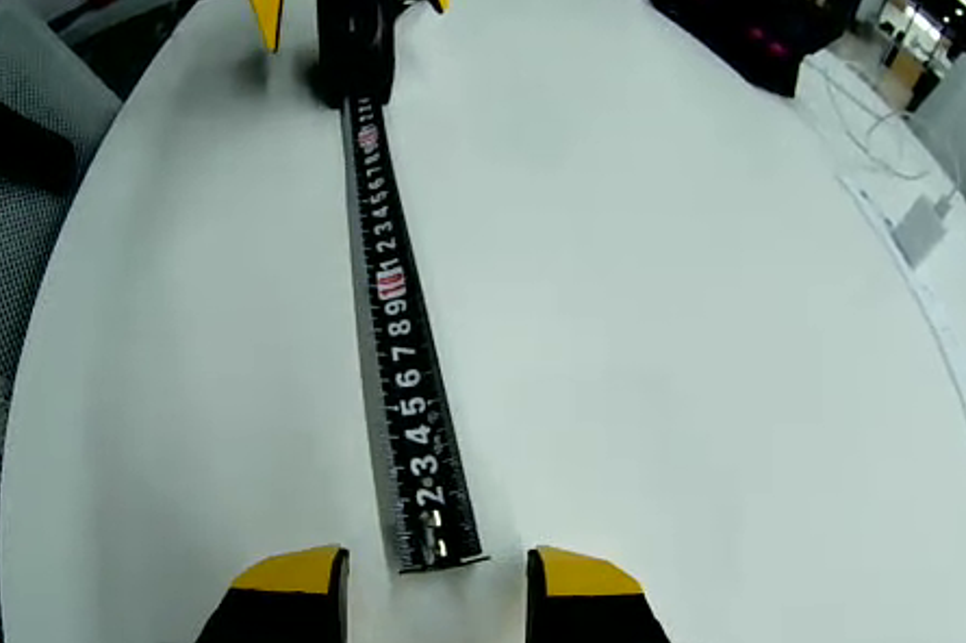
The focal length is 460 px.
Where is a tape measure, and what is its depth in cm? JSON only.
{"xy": [415, 448], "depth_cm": 14.0}
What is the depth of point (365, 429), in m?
0.15
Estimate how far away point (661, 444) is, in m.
0.15
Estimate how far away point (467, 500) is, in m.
0.13
